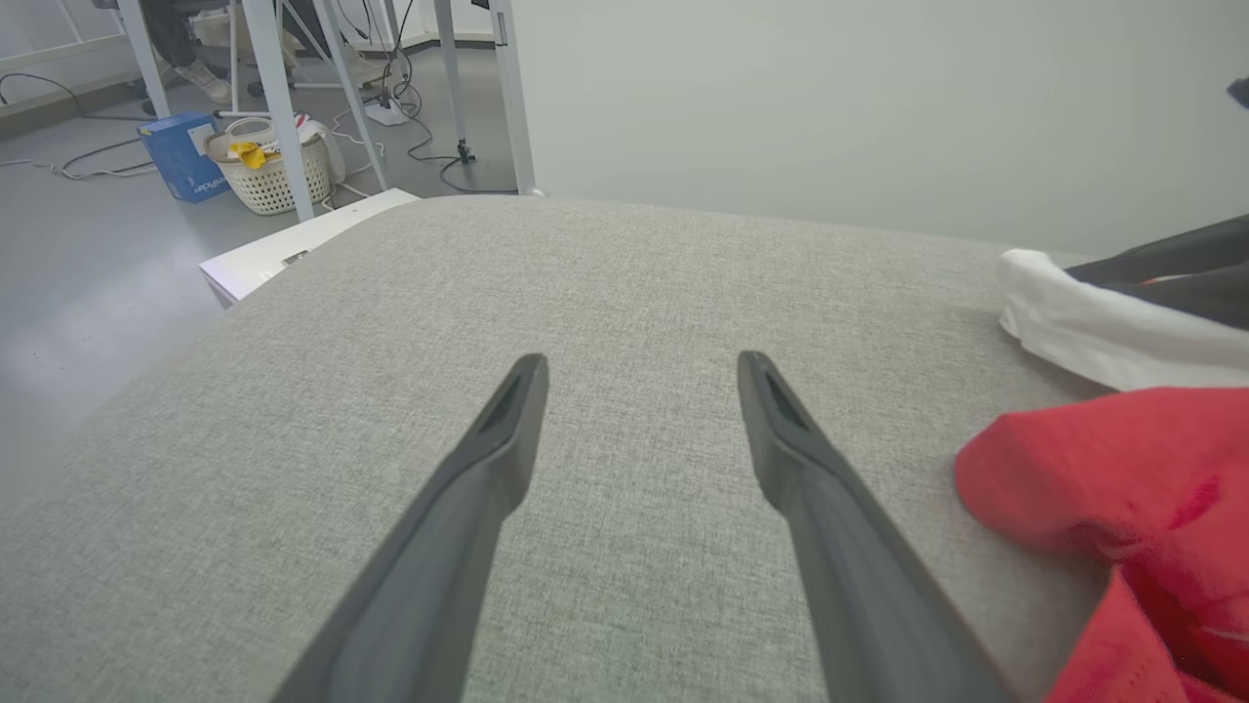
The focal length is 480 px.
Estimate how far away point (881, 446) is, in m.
0.17
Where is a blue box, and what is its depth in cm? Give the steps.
Pixel: (176, 135)
Edges: (172, 116), (201, 200)
Size in the image = √((201 − 172)² + (200 − 116)²) = 89 px
Real size ≈ 19.3 cm
Distance from the camera = focal length × real size ÷ size in the image = 480 × 19.3 ÷ 89 = 104.1 cm
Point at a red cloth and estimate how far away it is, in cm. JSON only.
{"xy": [1107, 476], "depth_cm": 11.3}
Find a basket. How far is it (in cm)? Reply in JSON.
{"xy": [261, 186], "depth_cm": 100.4}
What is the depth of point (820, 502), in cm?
7.2
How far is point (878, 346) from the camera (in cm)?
21.2
